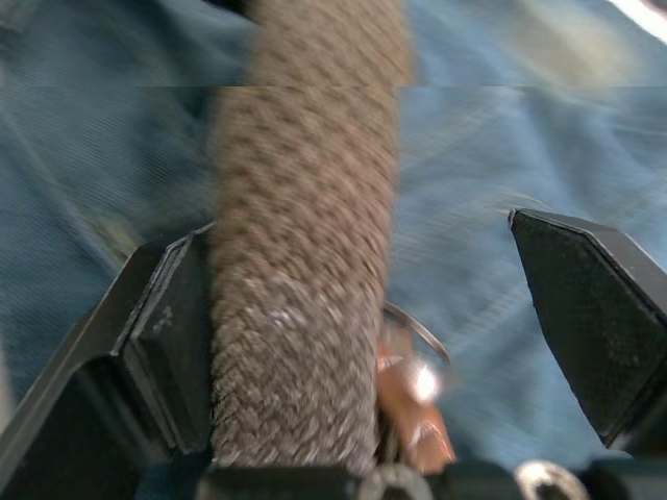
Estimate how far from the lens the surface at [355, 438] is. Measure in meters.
0.068

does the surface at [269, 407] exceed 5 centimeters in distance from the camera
yes

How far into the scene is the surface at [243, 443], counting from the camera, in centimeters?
6.6

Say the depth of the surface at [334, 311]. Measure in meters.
0.068

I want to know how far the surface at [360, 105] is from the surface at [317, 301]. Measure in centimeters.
3.9

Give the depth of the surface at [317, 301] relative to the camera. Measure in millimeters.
68

